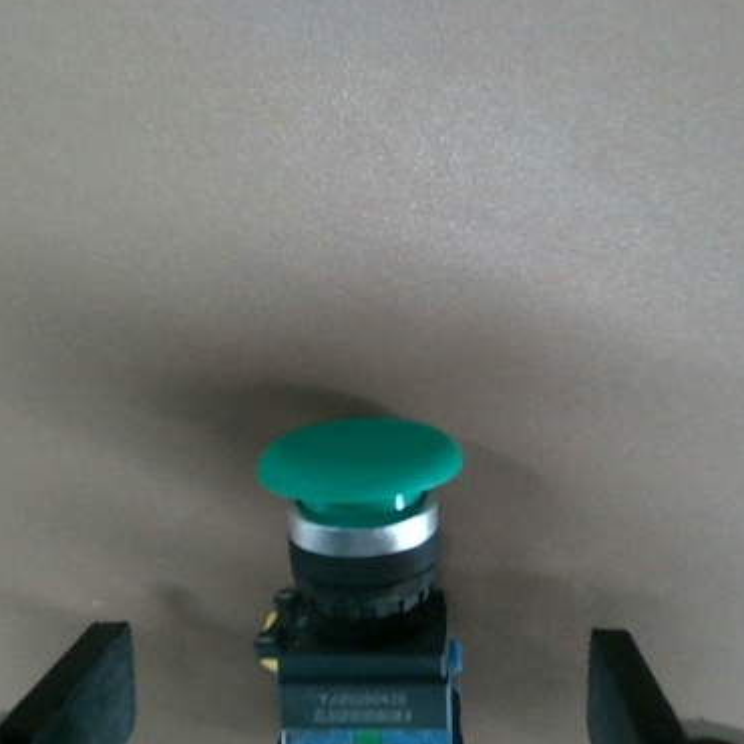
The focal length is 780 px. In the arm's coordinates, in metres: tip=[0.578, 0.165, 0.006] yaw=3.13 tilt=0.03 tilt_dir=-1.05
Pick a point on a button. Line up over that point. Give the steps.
Button: pixel (358, 469)
Where the gripper would land: (368, 648)
Gap right in the picture: about 0.000 m
Gap up in the picture: about 0.044 m
Picture right, in the arm's axes = (cos(yaw), sin(yaw)) = (cos(3.13), sin(3.13)) = (-1.000, 0.012)
Picture up, in the arm's axes = (-sin(yaw), cos(yaw)) = (-0.012, -1.000)
Move = gap right * picture right + gap up * picture up = 0.000 * (-1.000, 0.012) + 0.044 * (-0.012, -1.000) = (-0.001, -0.044) m
Goal = tip + move = (0.578, 0.165) + (-0.001, -0.044) = (0.577, 0.121) m
Length of the move = sqrt((-0.001)^2 + (-0.044)^2) = 0.044 m
Lined up to begin with (within 0.02 m)? 0.044 >= 0.02, so no
